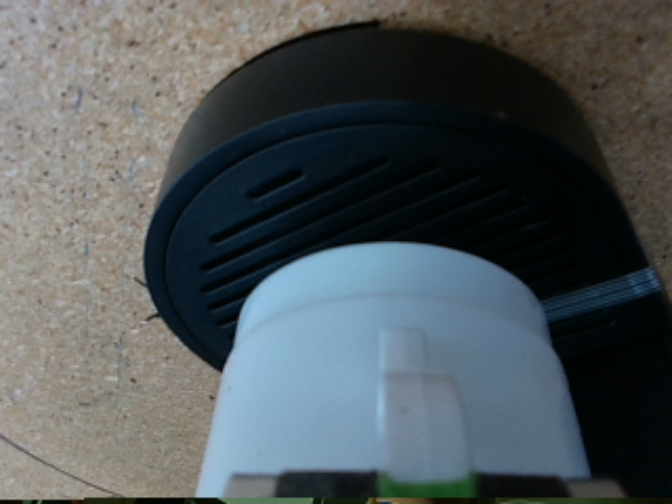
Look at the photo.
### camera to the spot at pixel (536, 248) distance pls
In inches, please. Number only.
5.8

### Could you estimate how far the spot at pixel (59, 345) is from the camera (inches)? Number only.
9.3

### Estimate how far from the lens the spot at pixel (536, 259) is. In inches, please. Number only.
6.0

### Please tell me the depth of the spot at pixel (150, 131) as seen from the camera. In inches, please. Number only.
6.4

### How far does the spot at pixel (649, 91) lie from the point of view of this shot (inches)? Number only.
6.0

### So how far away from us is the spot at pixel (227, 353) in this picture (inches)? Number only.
7.2

